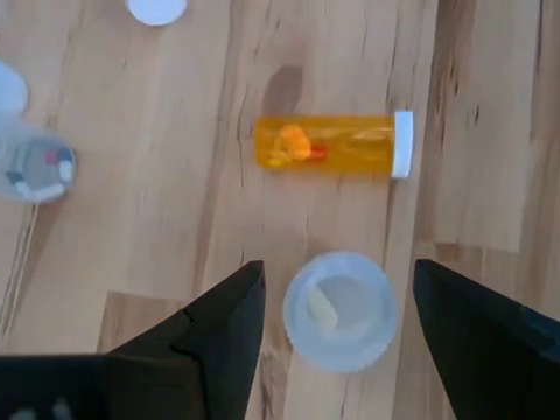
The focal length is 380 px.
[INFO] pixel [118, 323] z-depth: 177 millimetres.
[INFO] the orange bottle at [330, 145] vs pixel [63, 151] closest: The orange bottle at [330, 145].
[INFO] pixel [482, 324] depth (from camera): 69 millimetres.
